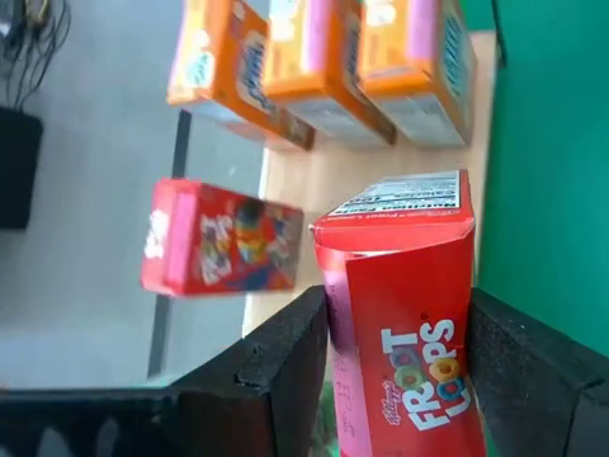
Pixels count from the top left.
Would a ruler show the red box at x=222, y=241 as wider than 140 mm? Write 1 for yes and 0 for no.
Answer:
0
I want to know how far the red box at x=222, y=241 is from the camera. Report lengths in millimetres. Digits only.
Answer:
277
